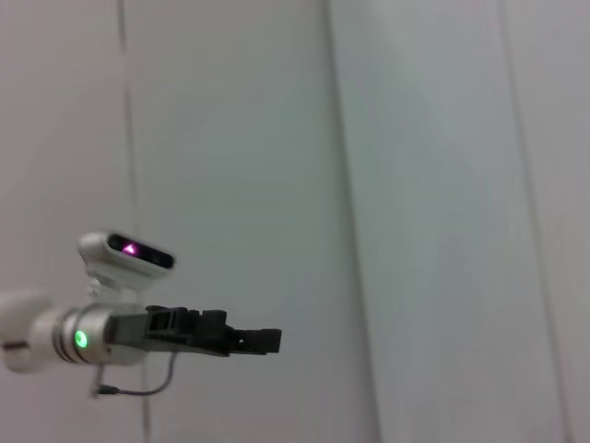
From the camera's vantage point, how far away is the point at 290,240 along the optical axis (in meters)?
0.95

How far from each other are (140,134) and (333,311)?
1.408ft

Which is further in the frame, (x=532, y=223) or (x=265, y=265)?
(x=265, y=265)

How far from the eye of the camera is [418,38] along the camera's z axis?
753mm

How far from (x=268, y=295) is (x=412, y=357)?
256 mm

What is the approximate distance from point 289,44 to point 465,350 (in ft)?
2.07

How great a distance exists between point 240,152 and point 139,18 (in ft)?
0.86

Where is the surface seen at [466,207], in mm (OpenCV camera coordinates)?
(197, -19, 665)

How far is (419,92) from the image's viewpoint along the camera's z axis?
74.8 centimetres

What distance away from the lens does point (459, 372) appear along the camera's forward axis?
687 mm

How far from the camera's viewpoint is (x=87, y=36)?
2.827 ft

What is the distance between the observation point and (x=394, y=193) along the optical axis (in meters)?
0.81

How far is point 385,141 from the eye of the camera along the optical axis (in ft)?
2.73

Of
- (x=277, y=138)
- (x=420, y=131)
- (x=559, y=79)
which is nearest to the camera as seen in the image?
(x=559, y=79)

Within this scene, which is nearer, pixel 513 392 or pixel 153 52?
pixel 513 392

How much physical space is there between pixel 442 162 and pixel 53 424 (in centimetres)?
61.8

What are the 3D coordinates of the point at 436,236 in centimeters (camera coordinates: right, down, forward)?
(17.5, 1.8, 72.3)

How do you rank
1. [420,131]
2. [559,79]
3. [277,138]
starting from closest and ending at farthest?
[559,79] → [420,131] → [277,138]

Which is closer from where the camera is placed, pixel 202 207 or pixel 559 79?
pixel 559 79

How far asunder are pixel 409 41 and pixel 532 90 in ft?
0.81

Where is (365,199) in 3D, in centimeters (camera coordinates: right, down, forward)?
(10.3, -3.7, 89.3)

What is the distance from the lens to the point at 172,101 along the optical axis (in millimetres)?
902

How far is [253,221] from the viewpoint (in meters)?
0.92
